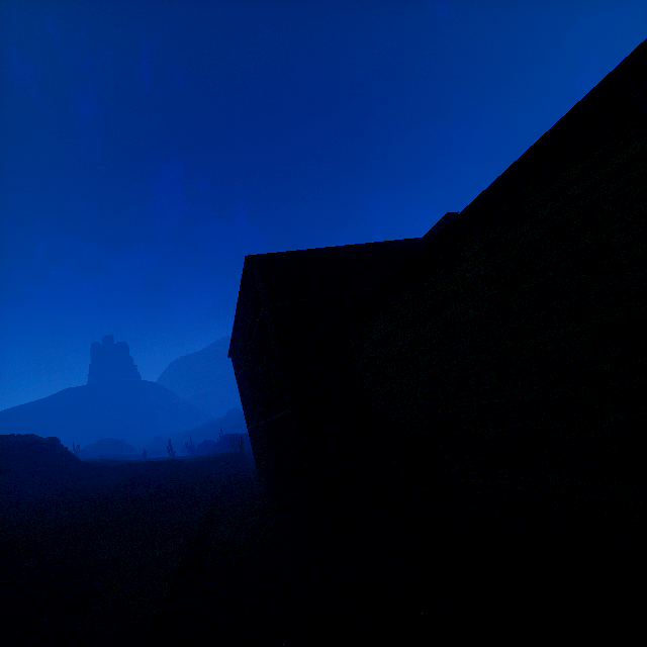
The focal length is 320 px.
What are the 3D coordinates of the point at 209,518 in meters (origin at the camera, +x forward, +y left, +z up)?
(20.03, 7.04, -12.05)

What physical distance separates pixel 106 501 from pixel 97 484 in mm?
15344

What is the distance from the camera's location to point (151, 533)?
64.0ft

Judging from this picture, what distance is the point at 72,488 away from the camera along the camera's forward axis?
1359 inches

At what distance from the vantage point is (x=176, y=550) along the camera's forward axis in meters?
17.3

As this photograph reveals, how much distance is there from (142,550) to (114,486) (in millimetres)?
22921

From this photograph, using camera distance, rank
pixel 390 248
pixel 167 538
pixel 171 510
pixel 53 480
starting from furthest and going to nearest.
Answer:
pixel 53 480, pixel 171 510, pixel 167 538, pixel 390 248

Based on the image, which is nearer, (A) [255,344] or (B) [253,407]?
(A) [255,344]

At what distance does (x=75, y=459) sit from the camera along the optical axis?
45.5m

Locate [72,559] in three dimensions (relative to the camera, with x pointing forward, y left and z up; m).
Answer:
(14.73, 11.44, -10.75)

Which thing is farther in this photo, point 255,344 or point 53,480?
point 53,480

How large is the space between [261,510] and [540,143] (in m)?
21.9

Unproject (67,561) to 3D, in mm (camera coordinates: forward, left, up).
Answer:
(14539, 11518, -10700)

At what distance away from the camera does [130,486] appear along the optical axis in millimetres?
34656

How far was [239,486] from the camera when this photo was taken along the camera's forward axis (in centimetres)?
3166

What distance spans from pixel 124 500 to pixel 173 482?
37.5 ft

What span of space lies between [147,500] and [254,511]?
12355 millimetres

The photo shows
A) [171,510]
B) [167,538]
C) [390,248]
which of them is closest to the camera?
[390,248]

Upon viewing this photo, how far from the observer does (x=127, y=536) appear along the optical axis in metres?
18.7

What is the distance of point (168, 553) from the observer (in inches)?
674

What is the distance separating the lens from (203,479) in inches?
1404

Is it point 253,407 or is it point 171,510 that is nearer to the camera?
point 253,407

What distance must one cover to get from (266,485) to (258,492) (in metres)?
5.51
